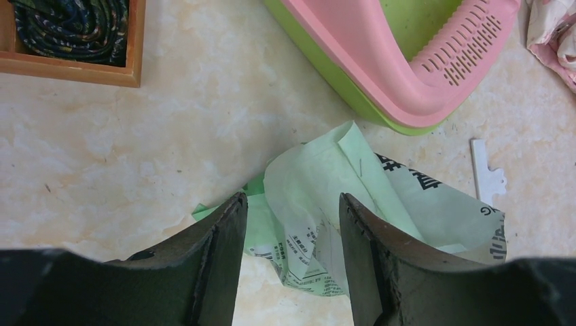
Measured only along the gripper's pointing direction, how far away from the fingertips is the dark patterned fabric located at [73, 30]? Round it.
Looking down the gripper's axis, the fingertips are behind the dark patterned fabric by 6 inches.
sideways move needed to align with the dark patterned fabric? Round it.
The TCP must translate sideways to align with the dark patterned fabric, by 7 inches left.
